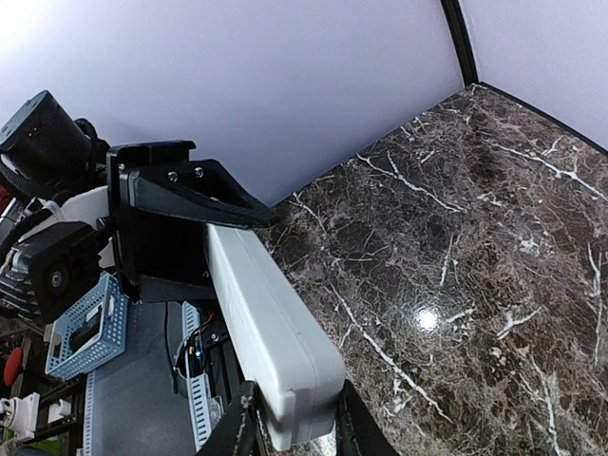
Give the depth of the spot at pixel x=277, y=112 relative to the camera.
Approx. 62.5 centimeters
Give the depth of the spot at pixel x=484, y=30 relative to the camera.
Approx. 53.1 centimeters
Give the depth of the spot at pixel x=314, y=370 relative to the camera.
Approx. 7.6 centimeters
